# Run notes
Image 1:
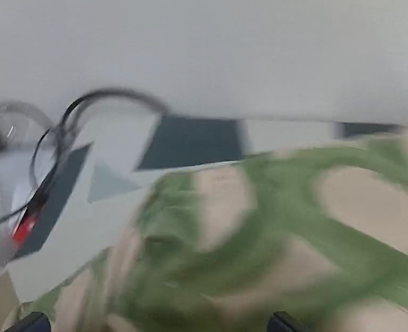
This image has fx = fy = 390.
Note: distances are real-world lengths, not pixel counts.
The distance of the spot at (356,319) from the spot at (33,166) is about 36.6 cm.
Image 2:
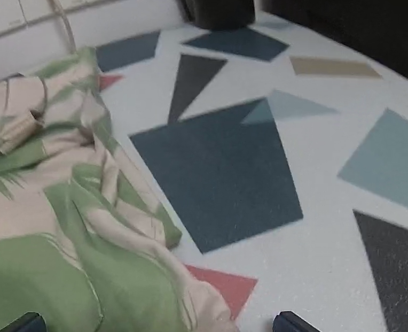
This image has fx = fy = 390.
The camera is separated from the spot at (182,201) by 23.9 cm.
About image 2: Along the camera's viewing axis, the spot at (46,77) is 40.9 cm out.
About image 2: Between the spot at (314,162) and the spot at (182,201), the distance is 9.0 cm.
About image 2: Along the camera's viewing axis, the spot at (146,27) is 55.6 cm out.
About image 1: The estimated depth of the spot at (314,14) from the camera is 33.5 cm.
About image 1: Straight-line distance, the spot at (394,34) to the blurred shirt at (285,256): 22.9 cm.
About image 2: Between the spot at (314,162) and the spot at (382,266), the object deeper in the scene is the spot at (314,162).
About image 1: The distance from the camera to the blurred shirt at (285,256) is 23.9 cm.
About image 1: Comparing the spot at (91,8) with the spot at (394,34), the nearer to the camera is the spot at (394,34).
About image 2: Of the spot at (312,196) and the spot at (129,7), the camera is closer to the spot at (312,196).
